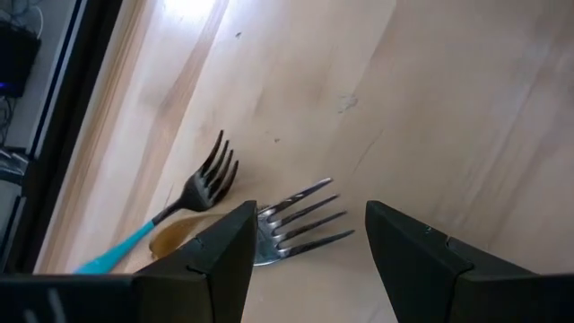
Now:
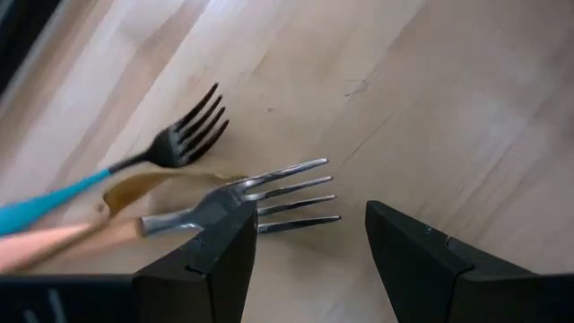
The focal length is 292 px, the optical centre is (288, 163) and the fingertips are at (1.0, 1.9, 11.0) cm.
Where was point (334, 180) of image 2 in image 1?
[342, 196]
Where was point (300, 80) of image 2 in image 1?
[296, 107]
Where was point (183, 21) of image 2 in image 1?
[189, 79]
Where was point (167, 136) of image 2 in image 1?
[193, 183]
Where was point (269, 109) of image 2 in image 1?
[276, 140]
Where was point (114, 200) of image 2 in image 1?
[160, 247]
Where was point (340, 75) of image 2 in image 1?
[330, 95]
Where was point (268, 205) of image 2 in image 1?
[288, 229]
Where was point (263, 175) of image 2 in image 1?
[280, 202]
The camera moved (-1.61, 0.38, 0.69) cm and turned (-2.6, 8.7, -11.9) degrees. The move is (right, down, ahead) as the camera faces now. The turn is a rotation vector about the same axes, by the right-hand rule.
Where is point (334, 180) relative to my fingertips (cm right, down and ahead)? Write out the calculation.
In image 1: (342, 196)
Lens distortion: small
Corrected for the turn = (342, 196) rotated by (2.6, -8.7, 11.9) degrees = (291, 188)
Shift in x = 291 - 334 = -43 px
Pixels from centre = 291 - 288 = 3 px
Depth = (focal length × move right - pixels from centre × move ahead) / shift = (292 × (-1.61) - 3 × 0.69) / (-43) = (-470.12 - 2.07) / (-43) = -472.19 / (-43) = 11.0 cm
Right of the camera = (x - centre x) × depth / focal length = (334 - 288) × 11.0 / 292 = 1.7 cm
Down from the camera = (y - centre y) × depth / focal length = (180 - 163) × 11.0 / 292 = 0.6 cm
Offset = (right, down, depth) - fingertips = (1.7, 0.6, 11.0) - (1.0, 1.9, 11.0) = (0.7, -1.3, 0.0) cm
If I closed now, would that point be between the fingertips? maybe
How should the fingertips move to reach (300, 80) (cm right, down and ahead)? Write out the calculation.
In image 1: (296, 107)
Lens distortion: small
Corrected for the turn = (296, 107) rotated by (2.6, -8.7, 11.9) degrees = (265, 91)
Shift in x = 265 - 300 = -35 px
Pixels from centre = 265 - 288 = -23 px
Depth = (focal length × move right - pixels from centre × move ahead) / shift = (292 × (-1.61) - (-23) × 0.69) / (-35) = (-470.12 - (-15.87)) / (-35) = -454.25 / (-35) = 13.0 cm
Right of the camera = (x - centre x) × depth / focal length = (300 - 288) × 13.0 / 292 = 0.5 cm
Down from the camera = (y - centre y) × depth / focal length = (80 - 163) × 13.0 / 292 = -3.7 cm
Offset = (right, down, depth) - fingertips = (0.5, -3.7, 13.0) - (1.0, 1.9, 11.0) = (-0.5, -5.6, 2.0) cm
If I closed now, would that point be between the fingertips? no
